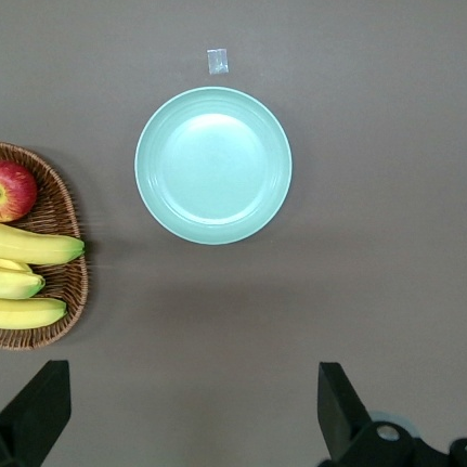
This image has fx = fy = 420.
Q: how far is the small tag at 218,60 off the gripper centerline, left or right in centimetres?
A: right: 0.5
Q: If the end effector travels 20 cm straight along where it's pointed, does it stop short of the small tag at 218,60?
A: yes
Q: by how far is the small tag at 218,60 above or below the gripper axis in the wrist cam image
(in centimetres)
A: up: 22.1
